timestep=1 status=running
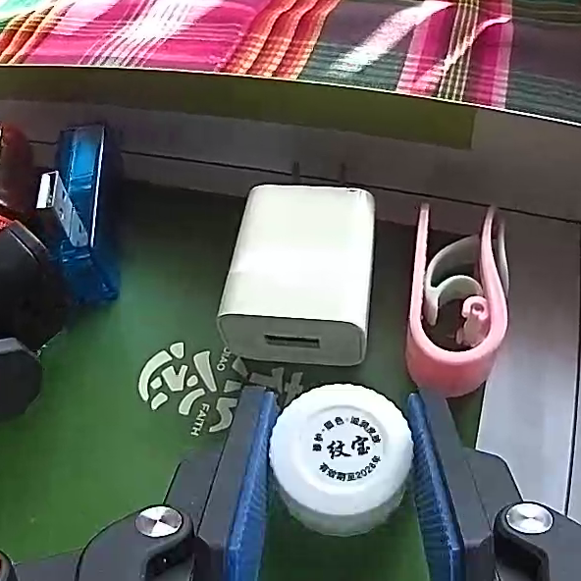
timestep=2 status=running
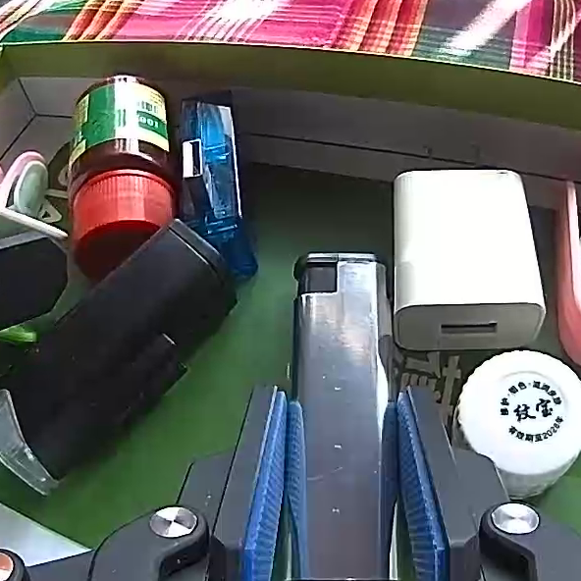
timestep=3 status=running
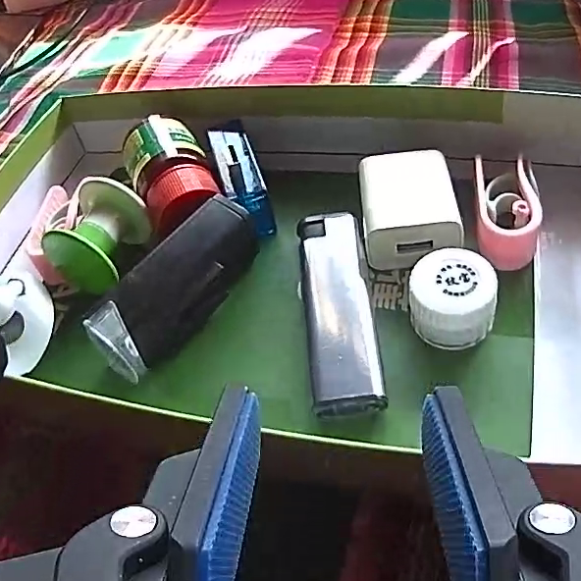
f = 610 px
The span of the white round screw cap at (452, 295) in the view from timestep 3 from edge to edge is 0.027 meters.
